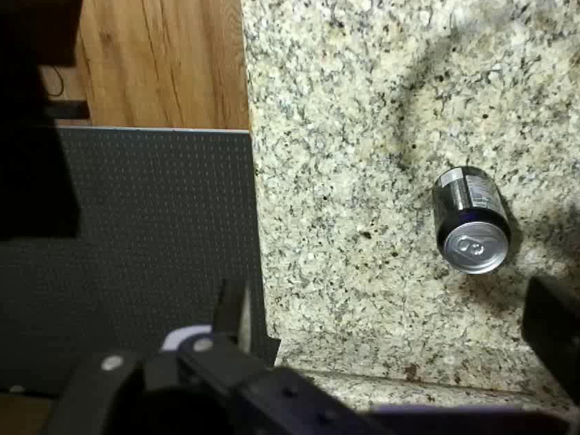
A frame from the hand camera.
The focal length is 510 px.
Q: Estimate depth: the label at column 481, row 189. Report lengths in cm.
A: About 48.4 cm
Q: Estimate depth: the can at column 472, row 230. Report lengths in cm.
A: About 44.5 cm
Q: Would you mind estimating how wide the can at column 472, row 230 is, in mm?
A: About 61 mm
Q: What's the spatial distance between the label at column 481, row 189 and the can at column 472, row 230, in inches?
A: About 2.4 in
